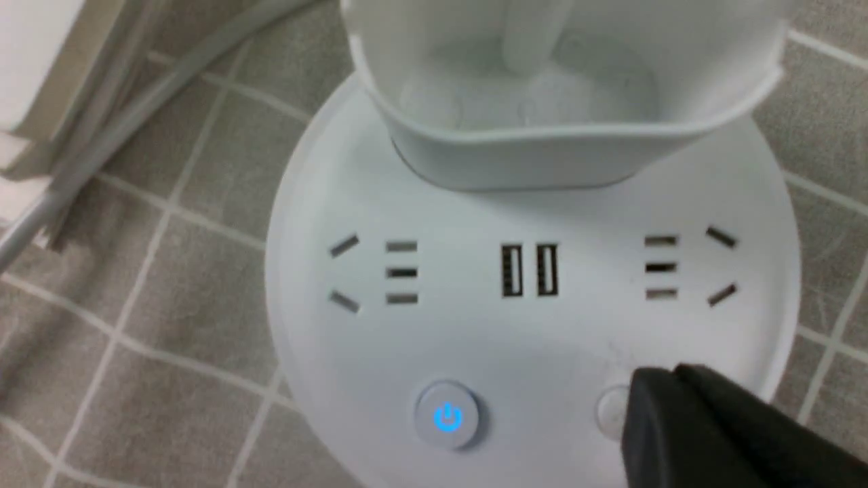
Q: Please report the distance between the lens and the power button at <447, 411>. Use centimeters. No need to be exact. Format: JSON
A: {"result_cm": 15}
